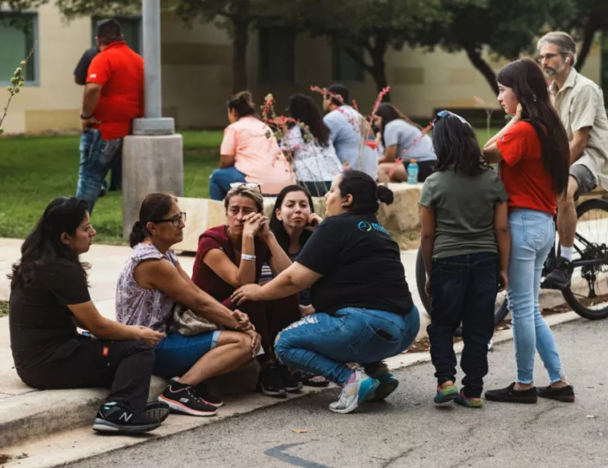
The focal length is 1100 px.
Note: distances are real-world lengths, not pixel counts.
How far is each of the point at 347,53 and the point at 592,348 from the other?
1045 inches

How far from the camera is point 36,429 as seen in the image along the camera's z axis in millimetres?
4938

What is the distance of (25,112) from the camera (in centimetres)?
2608

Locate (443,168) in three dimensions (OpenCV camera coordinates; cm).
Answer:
(70, -33, 552)

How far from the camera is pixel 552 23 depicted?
94.6 ft

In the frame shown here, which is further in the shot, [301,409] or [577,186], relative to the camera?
[577,186]

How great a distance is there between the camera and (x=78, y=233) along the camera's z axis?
5.10 metres

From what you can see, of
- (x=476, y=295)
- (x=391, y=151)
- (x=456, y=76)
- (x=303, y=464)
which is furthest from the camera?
(x=456, y=76)

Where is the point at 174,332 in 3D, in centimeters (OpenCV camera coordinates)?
(-66, 50, 559)

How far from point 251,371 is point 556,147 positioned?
203cm

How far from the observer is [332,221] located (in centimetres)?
551

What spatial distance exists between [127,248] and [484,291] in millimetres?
4861

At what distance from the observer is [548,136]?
557 centimetres

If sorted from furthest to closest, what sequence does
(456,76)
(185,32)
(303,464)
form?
(456,76), (185,32), (303,464)

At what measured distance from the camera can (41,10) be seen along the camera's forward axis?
84.3 ft

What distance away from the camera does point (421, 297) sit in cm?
738

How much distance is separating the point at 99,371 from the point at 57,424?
0.32 m

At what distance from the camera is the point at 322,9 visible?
66.5ft

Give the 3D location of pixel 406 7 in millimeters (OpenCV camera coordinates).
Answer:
(1956, -4308, 20844)

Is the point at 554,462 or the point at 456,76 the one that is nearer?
the point at 554,462

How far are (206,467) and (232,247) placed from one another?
161 cm

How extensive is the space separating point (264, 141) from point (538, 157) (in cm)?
414

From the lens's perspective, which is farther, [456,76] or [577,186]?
[456,76]
